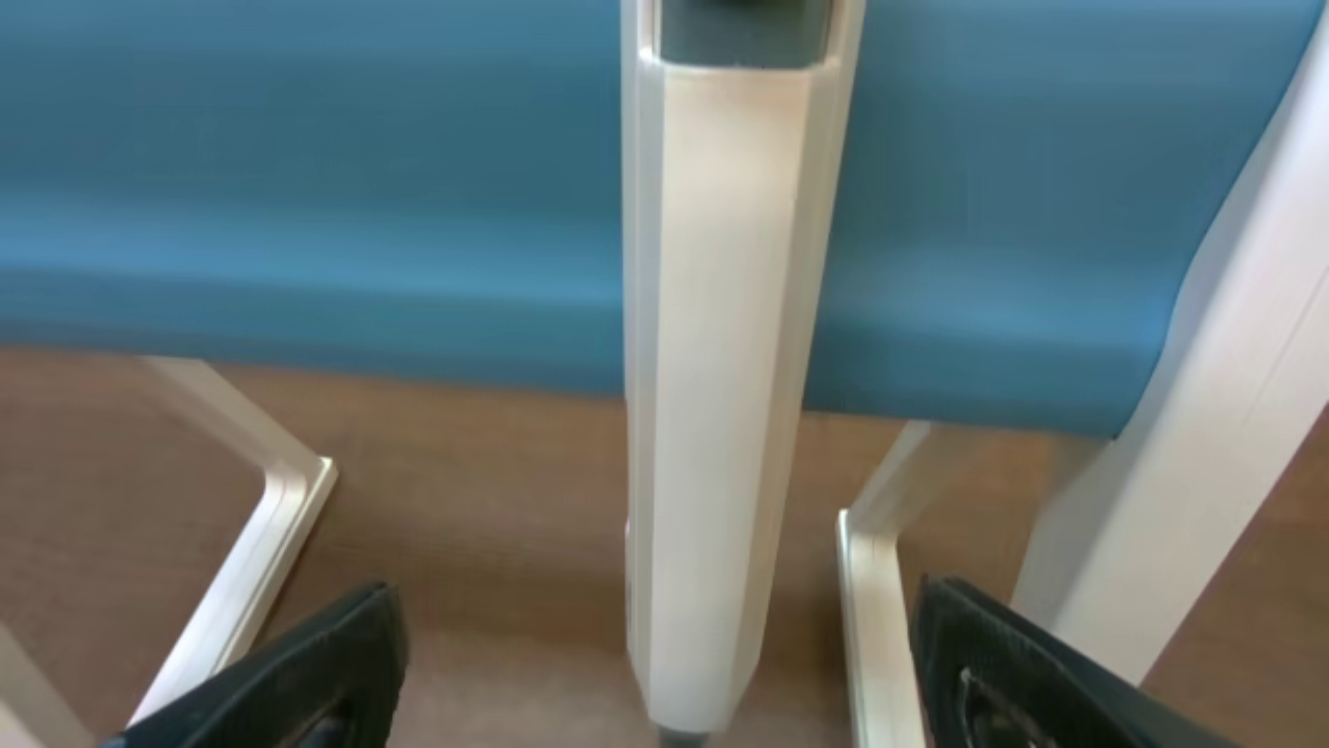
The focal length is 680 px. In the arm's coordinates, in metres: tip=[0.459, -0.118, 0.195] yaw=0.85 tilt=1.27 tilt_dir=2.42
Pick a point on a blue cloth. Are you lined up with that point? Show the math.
Blue cloth: pixel (312, 173)
Going straight down, the gripper lands at: (661, 644)
Gap right in the picture ≈ -0.063 m
Gap up in the picture ≈ 0.058 m
Picture right, in the arm's axes = (cos(yaw), sin(yaw)) = (cos(0.85), sin(0.85)) = (0.660, 0.751)
Picture up, in the arm's axes = (-sin(yaw), cos(yaw)) = (-0.751, 0.660)
Move = gap right × picture right + gap up × picture up = -0.063 × (0.660, 0.751) + 0.058 × (-0.751, 0.660) = (-0.085, -0.009) m
Target = tip + move = (0.459, -0.118) + (-0.085, -0.009) = (0.374, -0.127) m
Length of the move = √((-0.085)² + (-0.009)²) = 0.085 m
Lined up (within 0.02 m)? 0.085 ≥ 0.02, so no
